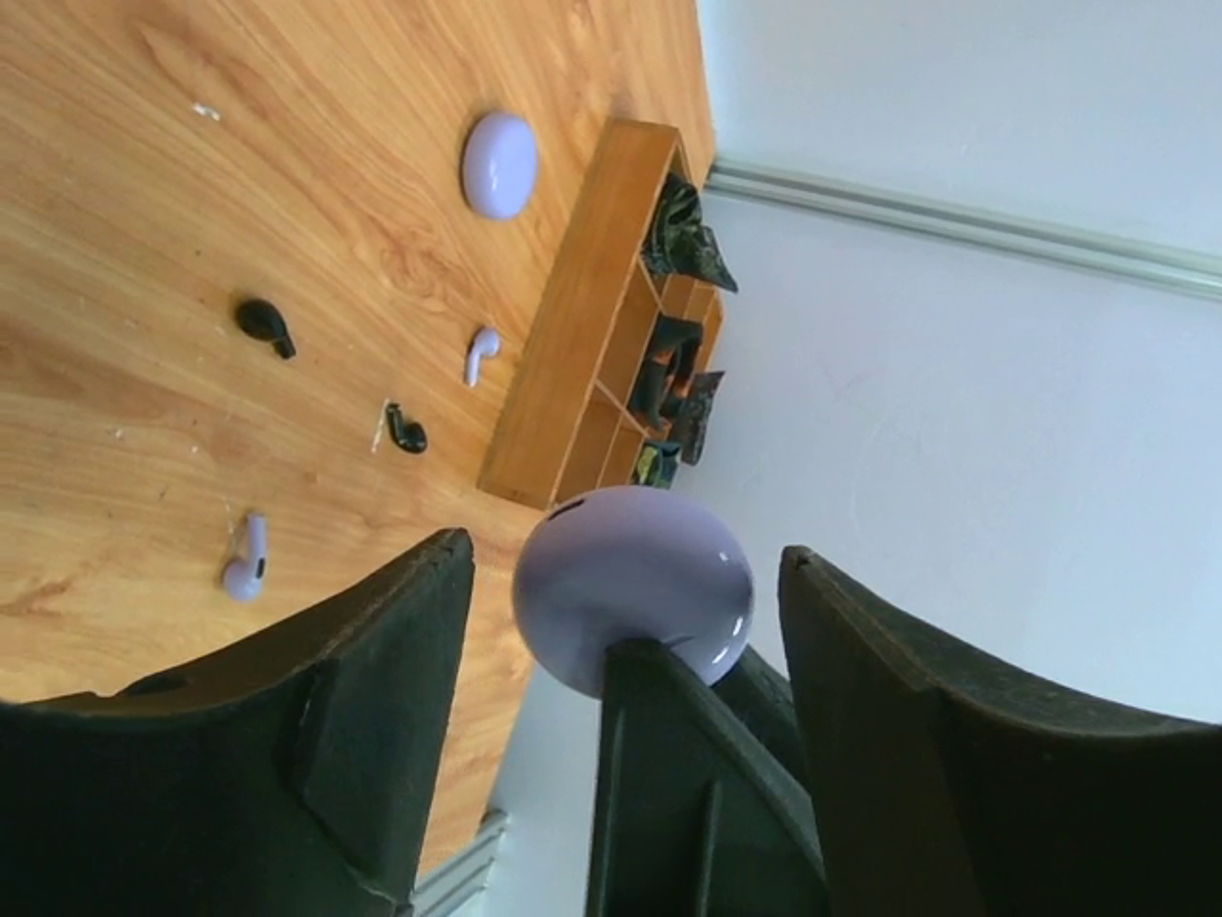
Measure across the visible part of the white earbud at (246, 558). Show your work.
Physical size ~ 3.3 cm
Endpoints: (238, 600), (256, 514)
Apparent size = sqrt((256 - 238)**2 + (600 - 514)**2) = 88 px
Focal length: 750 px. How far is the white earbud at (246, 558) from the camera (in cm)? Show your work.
Depth = focal length * physical size / apparent size = 750 * 3.3 / 88 = 28.1 cm
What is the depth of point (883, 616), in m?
0.103
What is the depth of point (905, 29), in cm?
57.9
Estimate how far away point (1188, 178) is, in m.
0.621
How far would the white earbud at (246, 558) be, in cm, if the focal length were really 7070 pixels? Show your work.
Depth = focal length * physical size / apparent size = 7070 * 3.3 / 88 = 265.1 cm
